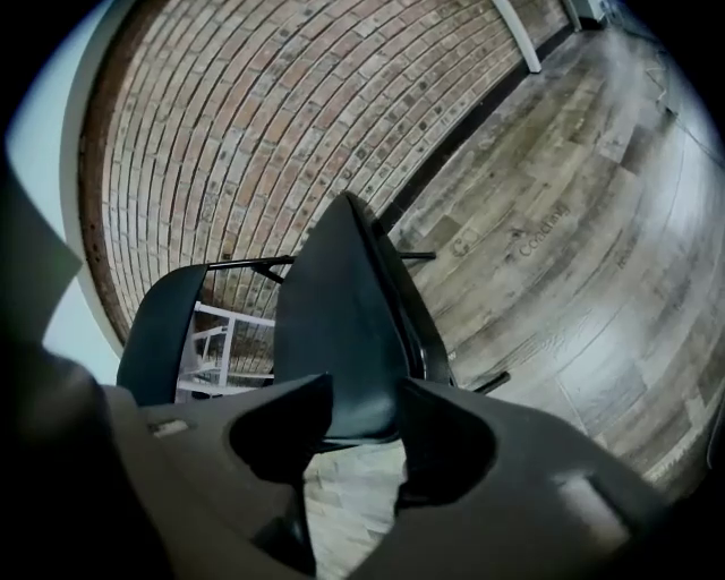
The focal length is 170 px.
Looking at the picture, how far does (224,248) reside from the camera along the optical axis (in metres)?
0.587

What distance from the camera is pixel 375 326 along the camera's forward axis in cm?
13.4

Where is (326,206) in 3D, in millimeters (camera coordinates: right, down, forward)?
(-151, -331, 630)

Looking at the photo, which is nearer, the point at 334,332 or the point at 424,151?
the point at 334,332

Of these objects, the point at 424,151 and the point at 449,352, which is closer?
the point at 449,352

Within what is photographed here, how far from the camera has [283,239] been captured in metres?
0.663

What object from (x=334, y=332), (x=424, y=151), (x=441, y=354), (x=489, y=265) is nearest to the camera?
(x=441, y=354)

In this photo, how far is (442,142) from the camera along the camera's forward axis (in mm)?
547

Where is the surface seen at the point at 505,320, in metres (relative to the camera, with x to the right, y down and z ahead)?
(0.353, 0.075, 0.355)

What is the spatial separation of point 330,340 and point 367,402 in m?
0.068

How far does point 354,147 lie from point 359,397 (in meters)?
0.703

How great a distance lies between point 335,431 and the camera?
0.455ft

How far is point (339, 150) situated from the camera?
496 millimetres

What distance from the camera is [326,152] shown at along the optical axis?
48.9cm

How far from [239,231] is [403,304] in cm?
72.5

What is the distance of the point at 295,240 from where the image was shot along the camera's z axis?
68.5 cm

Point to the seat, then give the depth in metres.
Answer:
[341, 329], 0.156 metres

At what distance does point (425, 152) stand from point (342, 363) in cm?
81.1
